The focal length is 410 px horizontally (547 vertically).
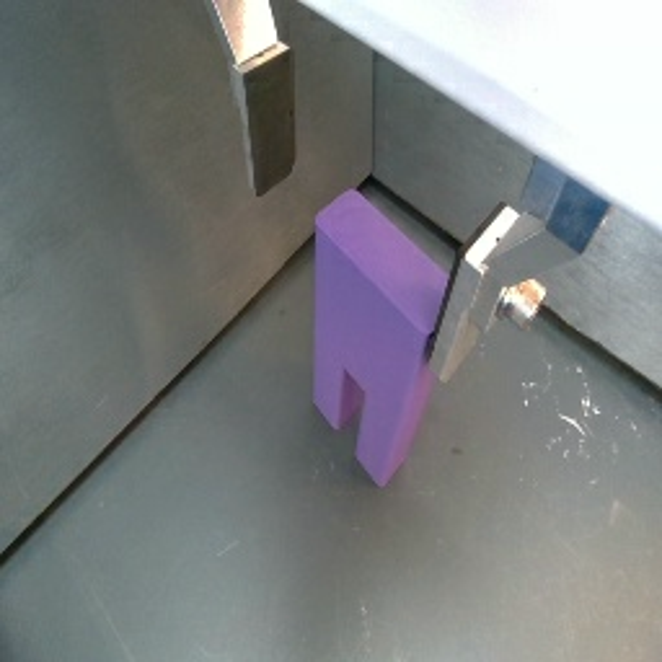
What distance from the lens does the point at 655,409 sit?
0.749 feet

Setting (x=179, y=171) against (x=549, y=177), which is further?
(x=179, y=171)

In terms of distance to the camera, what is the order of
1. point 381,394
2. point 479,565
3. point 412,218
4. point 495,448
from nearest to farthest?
point 381,394 → point 479,565 → point 495,448 → point 412,218

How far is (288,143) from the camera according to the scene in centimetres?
15.0

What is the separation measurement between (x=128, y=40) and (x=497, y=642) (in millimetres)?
276

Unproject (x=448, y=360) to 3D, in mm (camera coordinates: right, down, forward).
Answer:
(39, 6, 125)

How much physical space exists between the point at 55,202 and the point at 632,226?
0.987ft

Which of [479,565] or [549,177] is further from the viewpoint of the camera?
[479,565]

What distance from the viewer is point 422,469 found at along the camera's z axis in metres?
0.21

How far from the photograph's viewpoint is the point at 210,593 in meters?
0.18

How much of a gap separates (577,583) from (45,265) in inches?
10.65

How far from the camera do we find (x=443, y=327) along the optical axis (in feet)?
0.41

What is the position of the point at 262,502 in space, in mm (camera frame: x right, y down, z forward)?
(-30, 63, 201)

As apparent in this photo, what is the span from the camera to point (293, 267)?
0.27 m

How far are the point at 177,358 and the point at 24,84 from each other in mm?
115

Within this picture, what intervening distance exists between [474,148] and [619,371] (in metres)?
0.14

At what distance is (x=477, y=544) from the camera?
194 millimetres

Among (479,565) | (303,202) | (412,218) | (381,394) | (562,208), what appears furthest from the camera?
(412,218)

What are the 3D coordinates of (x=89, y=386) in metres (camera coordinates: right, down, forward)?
(-0.114, 0.019, 0.197)

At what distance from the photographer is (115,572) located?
185 millimetres

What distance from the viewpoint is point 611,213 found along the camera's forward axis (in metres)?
0.23

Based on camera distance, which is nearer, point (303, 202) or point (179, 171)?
point (179, 171)

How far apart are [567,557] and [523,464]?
37 mm
